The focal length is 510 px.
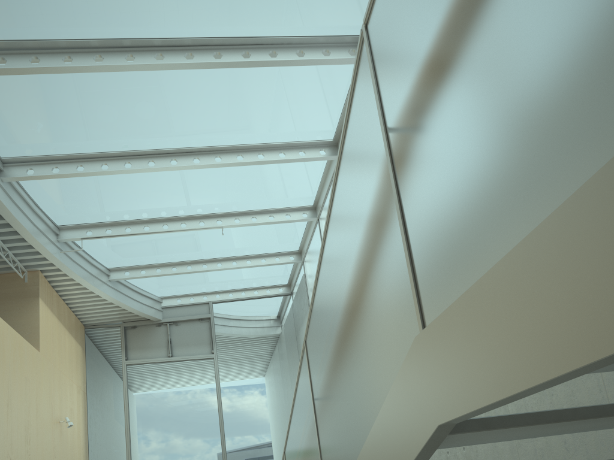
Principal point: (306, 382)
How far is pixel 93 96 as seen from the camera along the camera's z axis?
227 inches

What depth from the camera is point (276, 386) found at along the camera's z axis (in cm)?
1167

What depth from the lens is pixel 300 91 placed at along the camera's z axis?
20.7ft

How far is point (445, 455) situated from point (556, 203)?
13.7ft

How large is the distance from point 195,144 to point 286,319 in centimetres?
561

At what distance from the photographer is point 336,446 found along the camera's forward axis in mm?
2405

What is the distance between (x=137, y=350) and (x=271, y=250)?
3800 millimetres

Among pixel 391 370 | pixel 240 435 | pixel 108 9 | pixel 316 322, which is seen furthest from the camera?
pixel 240 435

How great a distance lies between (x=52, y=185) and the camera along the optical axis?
7.12 metres

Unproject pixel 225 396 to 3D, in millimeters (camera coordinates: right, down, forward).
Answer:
(-1833, 311, 11411)

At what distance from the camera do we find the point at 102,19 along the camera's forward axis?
489 centimetres

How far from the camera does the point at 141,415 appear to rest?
1101cm

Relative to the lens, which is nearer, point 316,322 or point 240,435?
point 316,322

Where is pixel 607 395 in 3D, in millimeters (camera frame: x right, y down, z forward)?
(1626, 72, 2761)

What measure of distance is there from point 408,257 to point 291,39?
5363 mm

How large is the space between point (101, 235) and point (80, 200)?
0.78 m

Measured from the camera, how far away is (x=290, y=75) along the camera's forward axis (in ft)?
19.7

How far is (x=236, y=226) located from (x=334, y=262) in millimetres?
7086

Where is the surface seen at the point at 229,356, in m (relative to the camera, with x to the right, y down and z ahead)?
(-1.78, -0.60, 11.66)

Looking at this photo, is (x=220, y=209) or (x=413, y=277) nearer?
(x=413, y=277)

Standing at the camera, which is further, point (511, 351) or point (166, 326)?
point (166, 326)

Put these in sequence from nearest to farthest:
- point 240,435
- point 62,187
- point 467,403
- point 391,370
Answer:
point 467,403 → point 391,370 → point 62,187 → point 240,435

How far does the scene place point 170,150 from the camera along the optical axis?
6.86m
